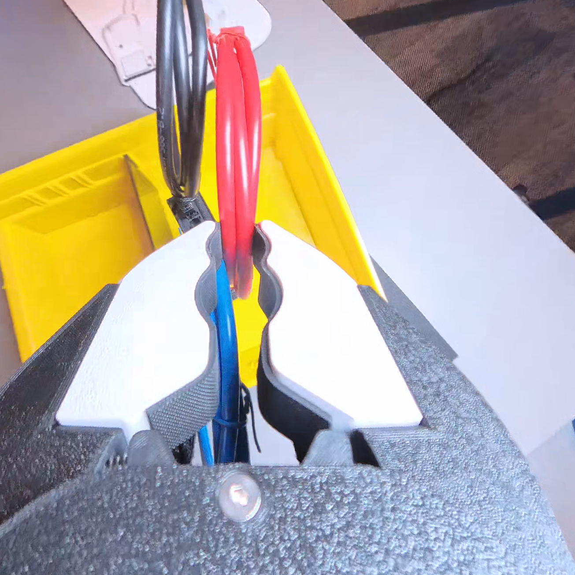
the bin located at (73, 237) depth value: 13.4 inches.
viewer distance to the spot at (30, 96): 13.7 inches.
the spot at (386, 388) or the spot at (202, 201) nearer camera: The spot at (386, 388).
